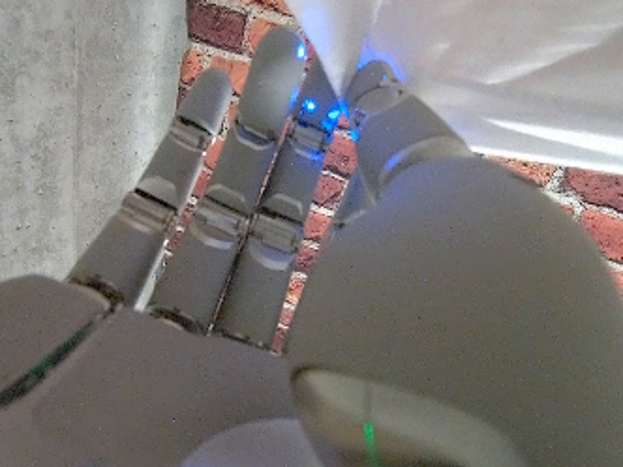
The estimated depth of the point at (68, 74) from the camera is 627 millimeters.
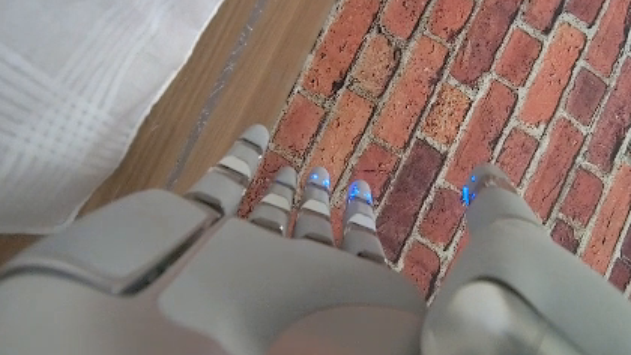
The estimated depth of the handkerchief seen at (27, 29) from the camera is 122 millimeters.
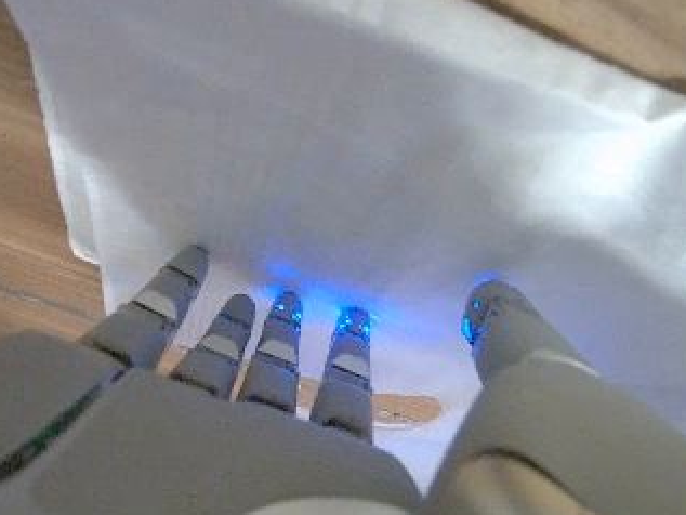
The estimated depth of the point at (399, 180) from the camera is 118 millimeters.
